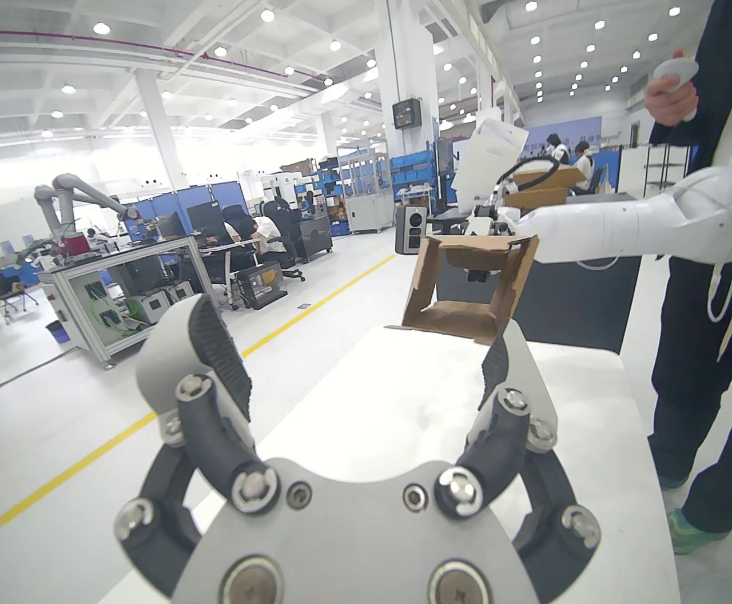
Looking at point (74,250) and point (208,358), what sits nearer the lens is point (208,358).
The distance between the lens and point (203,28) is 451 cm.
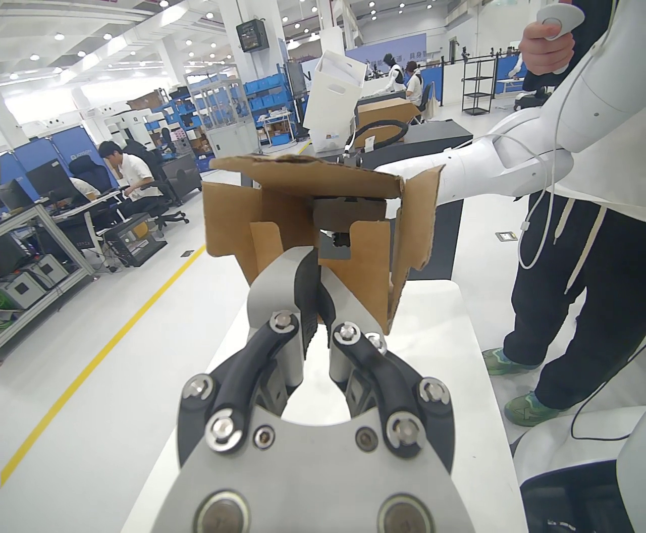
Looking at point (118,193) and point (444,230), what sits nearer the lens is point (444,230).
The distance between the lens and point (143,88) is 558 cm.
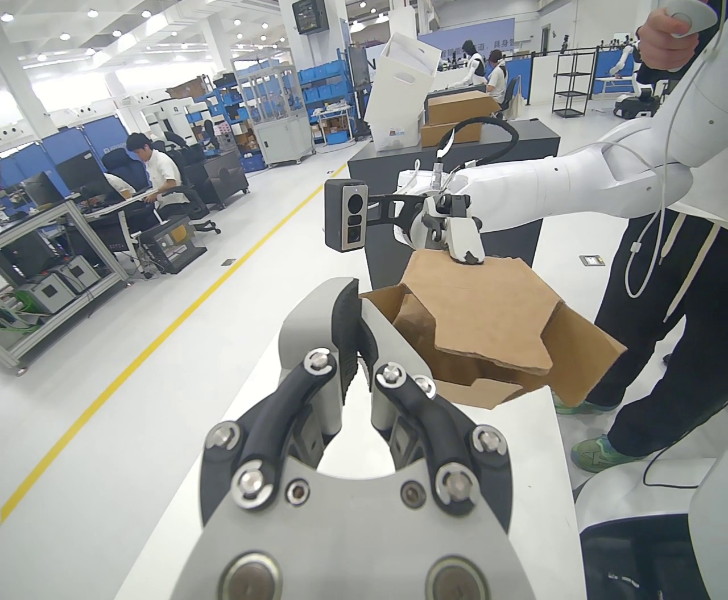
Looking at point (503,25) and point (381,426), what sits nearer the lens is point (381,426).
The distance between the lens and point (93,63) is 473 cm.
